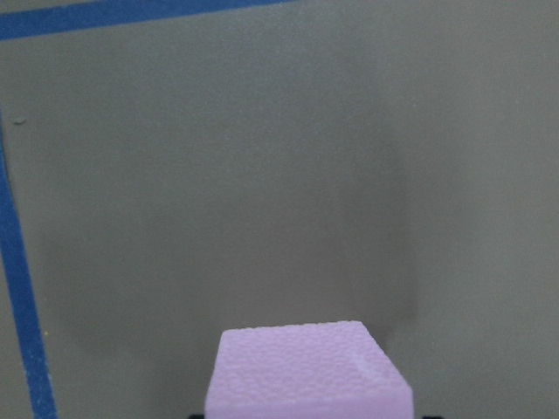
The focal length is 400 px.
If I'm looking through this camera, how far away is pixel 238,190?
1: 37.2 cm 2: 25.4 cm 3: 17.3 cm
3
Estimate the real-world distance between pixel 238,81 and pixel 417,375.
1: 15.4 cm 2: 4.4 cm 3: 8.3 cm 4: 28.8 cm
1
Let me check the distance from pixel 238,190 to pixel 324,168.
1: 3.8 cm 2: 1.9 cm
1
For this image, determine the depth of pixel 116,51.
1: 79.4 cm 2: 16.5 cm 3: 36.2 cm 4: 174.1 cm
2
